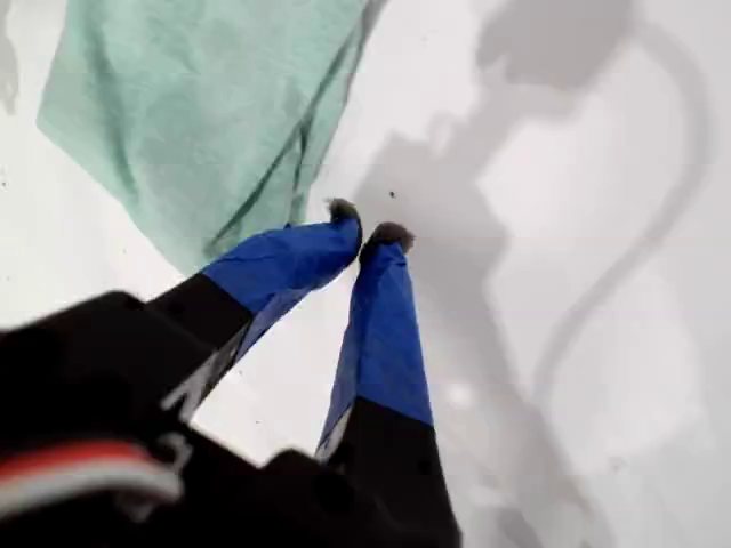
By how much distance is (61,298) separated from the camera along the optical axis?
0.382 meters

